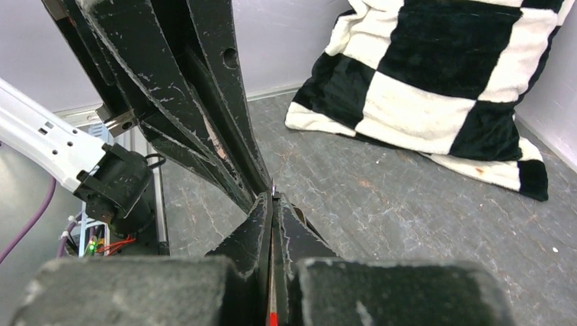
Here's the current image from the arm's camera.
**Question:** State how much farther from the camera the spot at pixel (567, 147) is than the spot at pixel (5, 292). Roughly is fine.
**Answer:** Roughly 0.19 m.

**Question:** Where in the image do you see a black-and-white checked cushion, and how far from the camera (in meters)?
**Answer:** (442, 69), 0.50 m

